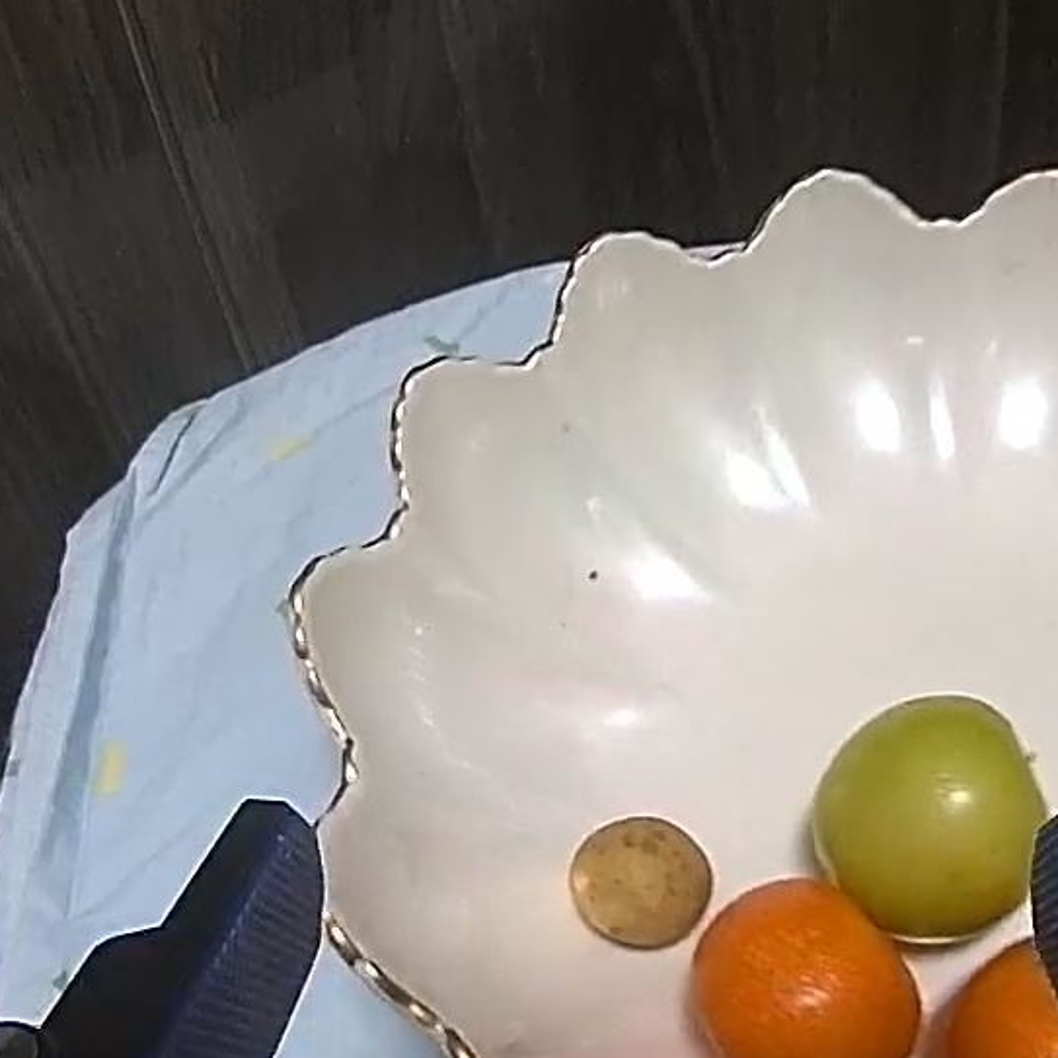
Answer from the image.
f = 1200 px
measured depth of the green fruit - 207 millimetres
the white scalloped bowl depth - 310 millimetres
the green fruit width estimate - 42 millimetres
